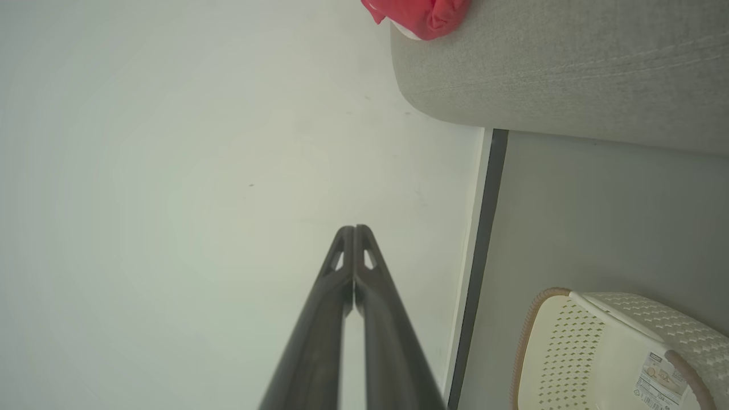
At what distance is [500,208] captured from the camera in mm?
636

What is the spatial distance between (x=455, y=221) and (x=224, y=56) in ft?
1.915

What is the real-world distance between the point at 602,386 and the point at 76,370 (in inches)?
41.43

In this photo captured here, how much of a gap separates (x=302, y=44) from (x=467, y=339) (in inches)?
31.30

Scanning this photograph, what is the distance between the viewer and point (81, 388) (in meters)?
0.616

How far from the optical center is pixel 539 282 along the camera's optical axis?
539mm

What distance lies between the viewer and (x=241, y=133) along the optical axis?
0.524m

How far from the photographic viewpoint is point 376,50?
0.526 metres

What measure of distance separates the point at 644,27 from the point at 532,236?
0.506 m

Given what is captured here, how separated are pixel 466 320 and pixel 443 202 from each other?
1.130 feet

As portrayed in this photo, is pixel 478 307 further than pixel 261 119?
Yes

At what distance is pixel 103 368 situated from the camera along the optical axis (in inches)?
24.09

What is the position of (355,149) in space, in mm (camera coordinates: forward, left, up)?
(577, 22, 160)

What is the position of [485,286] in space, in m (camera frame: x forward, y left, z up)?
(0.693, -0.297, -0.147)

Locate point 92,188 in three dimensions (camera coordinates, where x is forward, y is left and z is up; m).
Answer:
(0.497, 0.505, 0.071)

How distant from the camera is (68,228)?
50.8 centimetres

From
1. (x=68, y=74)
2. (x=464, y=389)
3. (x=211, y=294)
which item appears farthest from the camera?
(x=464, y=389)

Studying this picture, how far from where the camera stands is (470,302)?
75.0 cm

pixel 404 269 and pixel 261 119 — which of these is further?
pixel 404 269

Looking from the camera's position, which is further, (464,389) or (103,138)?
(464,389)

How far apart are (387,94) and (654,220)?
0.469 m

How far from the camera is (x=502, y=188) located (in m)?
0.629

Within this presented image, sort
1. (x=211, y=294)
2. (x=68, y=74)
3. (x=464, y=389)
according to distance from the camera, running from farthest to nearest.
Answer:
(x=464, y=389), (x=211, y=294), (x=68, y=74)
